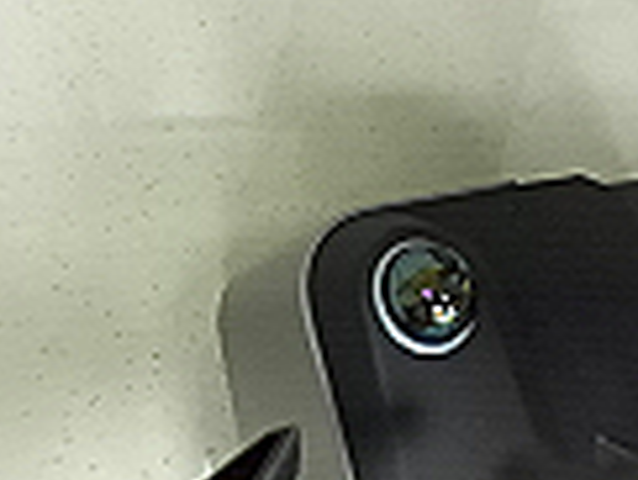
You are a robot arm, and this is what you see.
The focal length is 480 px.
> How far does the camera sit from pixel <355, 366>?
19.9 centimeters.
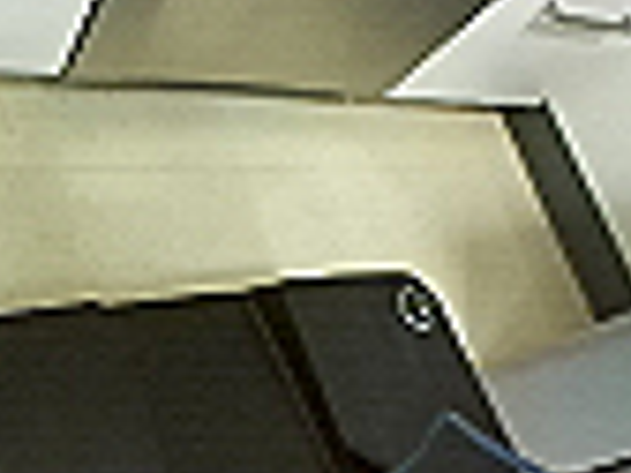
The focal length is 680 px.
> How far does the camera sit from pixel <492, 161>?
160.7 centimeters.
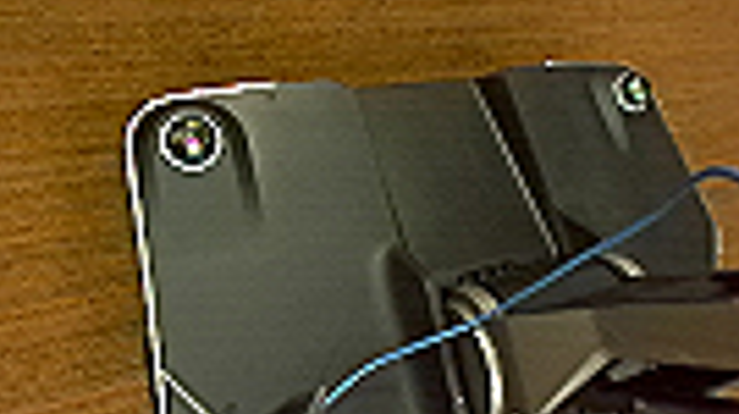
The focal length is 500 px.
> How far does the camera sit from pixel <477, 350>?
39.3 centimeters.
